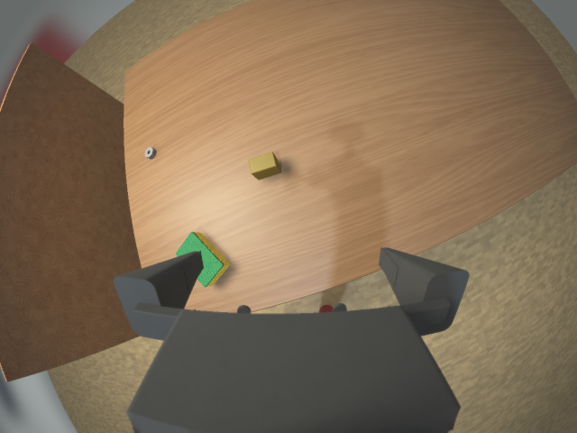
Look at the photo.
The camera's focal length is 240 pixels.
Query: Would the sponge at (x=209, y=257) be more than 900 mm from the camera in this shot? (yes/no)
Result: No.
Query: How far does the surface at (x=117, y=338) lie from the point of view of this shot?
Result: About 456 mm.
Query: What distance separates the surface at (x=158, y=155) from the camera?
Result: About 531 mm.
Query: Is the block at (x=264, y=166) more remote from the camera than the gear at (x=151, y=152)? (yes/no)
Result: No.
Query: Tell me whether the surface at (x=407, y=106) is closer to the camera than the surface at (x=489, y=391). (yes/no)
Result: Yes.
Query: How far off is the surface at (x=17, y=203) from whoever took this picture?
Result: About 285 mm.
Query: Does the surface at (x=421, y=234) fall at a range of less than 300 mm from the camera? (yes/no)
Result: No.
